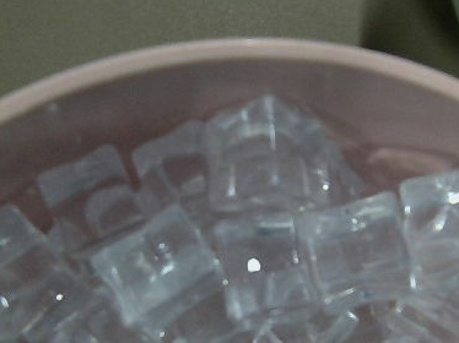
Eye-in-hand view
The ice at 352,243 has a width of 23 millimetres.
